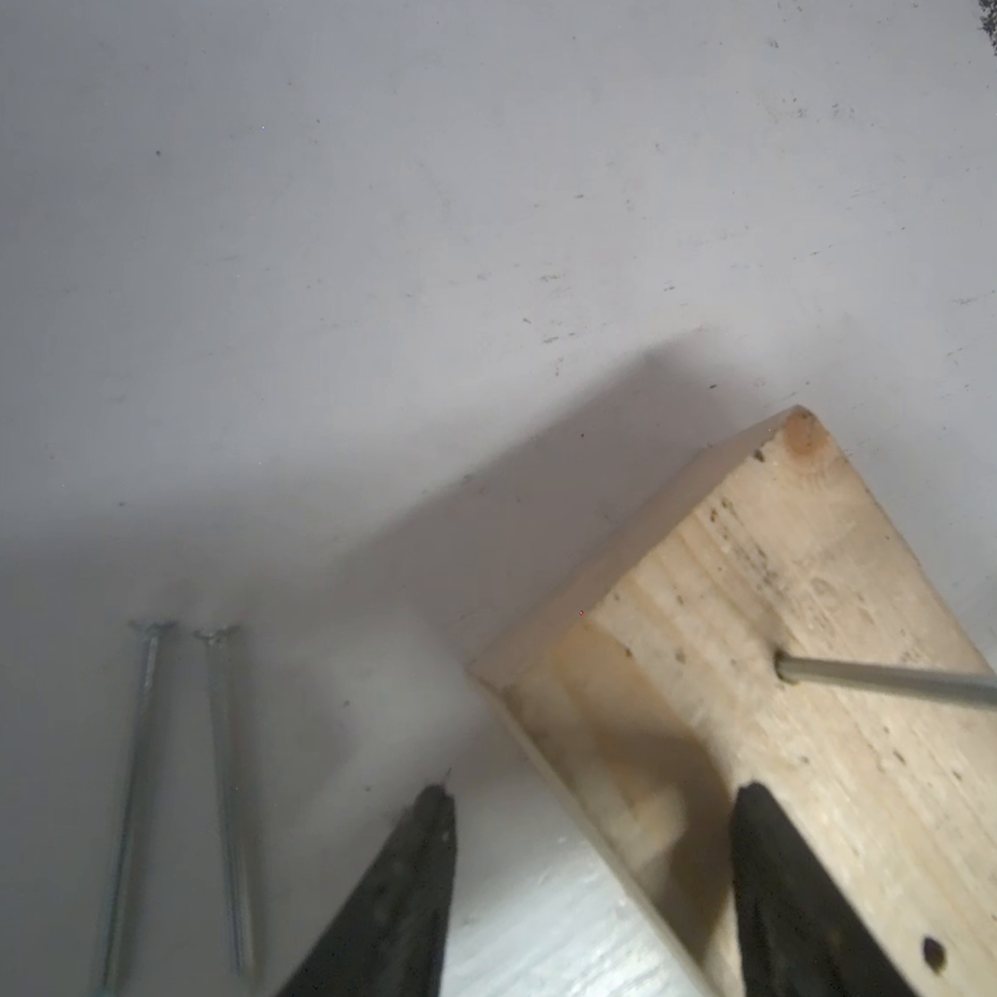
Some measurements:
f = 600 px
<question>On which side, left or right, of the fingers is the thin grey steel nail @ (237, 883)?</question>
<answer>left</answer>
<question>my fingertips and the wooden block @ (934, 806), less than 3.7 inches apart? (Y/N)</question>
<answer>Y</answer>
